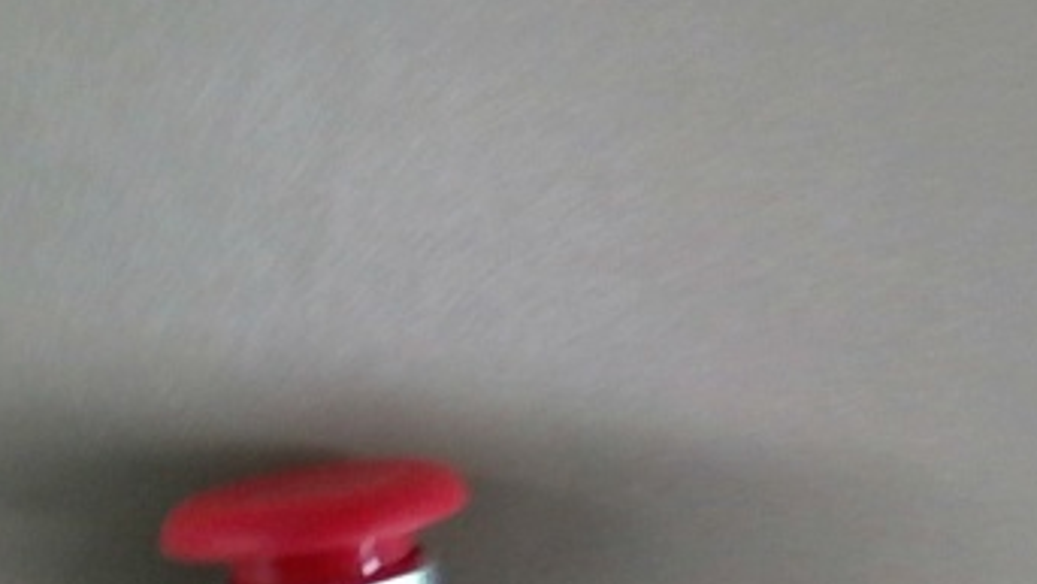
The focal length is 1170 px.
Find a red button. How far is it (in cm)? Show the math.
Location: (334, 528)
Opposite edges: (169, 556), (461, 507)
Apparent size = sqrt((461 - 169)**2 + (556 - 507)**2) = 296 px
Real size ~ 3.8 cm
Distance from the camera = focal length * real size / apparent size = 1170 * 3.8 / 296 = 15.0 cm
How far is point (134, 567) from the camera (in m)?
0.17
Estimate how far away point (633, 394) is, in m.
0.17
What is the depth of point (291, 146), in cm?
16.3
